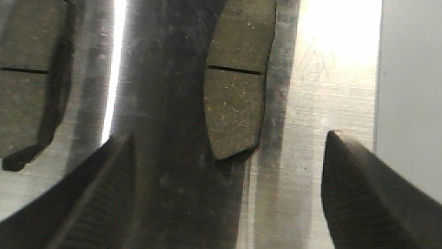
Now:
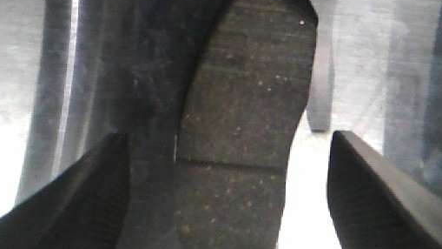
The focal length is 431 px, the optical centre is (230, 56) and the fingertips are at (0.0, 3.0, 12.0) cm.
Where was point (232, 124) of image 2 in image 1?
[235, 45]
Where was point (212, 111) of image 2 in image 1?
[225, 39]
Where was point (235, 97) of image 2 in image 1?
[237, 31]
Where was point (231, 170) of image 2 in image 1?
[234, 72]
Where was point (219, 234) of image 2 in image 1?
[227, 113]
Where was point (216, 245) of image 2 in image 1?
[226, 121]
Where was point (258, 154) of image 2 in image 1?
[248, 63]
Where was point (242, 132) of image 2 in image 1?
[240, 50]
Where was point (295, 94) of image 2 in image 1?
[266, 30]
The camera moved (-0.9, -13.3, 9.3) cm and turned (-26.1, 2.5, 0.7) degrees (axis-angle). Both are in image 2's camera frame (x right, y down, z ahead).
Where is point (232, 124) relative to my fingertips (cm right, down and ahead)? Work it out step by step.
Match in image 1: (235, 45)
Lens distortion: small
Corrected for the turn = (235, 45) rotated by (26.1, -2.5, -0.7) degrees = (214, -169)
Parallax in y = -169 - 124 = -293 px
Pixels from centre = -169 - 56 = -225 px
Depth = (focal length * move down - pixels from centre * move ahead) / parallax = (431 * (-13.3) - (-225) * 9.3) / (-293) = (-5732.3 - (-2092.5)) / (-293) = -3639.8 / (-293) = 12.4 cm
Right of the camera = (x - centre x) * depth / focal length = (232 - 230) * 12.4 / 431 = 0.1 cm
Down from the camera = (y - centre y) * depth / focal length = (124 - 56) * 12.4 / 431 = 2.0 cm
Offset = (right, down, depth) - fingertips = (0.1, 2.0, 12.4) - (0.0, 3.0, 12.0) = (0.1, -1.0, 0.4) cm
Would the fingertips close on that exact spot? maybe
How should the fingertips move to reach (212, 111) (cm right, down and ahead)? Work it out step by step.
Match in image 1: (225, 39)
Lens distortion: small
Corrected for the turn = (225, 39) rotated by (26.1, -2.5, -0.7) degrees = (202, -177)
Parallax in y = -177 - 111 = -288 px
Pixels from centre = -177 - 56 = -233 px
Depth = (focal length * move down - pixels from centre * move ahead) / parallax = (431 * (-13.3) - (-233) * 9.3) / (-288) = (-5732.3 - (-2166.9)) / (-288) = -3565.4 / (-288) = 12.4 cm
Right of the camera = (x - centre x) * depth / focal length = (212 - 230) * 12.4 / 431 = -0.5 cm
Down from the camera = (y - centre y) * depth / focal length = (111 - 56) * 12.4 / 431 = 1.6 cm
Offset = (right, down, depth) - fingertips = (-0.5, 1.6, 12.4) - (0.0, 3.0, 12.0) = (-0.5, -1.4, 0.4) cm
Would the fingertips close on that exact spot? maybe
